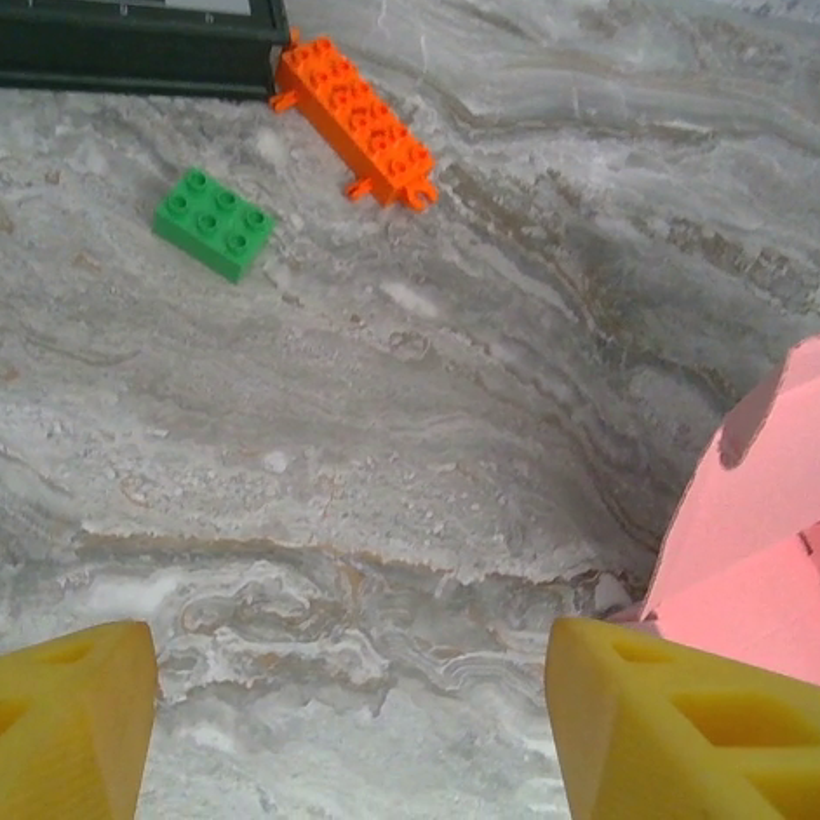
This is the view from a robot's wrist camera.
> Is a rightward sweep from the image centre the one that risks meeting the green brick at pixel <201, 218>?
no
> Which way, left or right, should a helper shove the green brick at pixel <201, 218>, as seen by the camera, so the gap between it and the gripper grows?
left
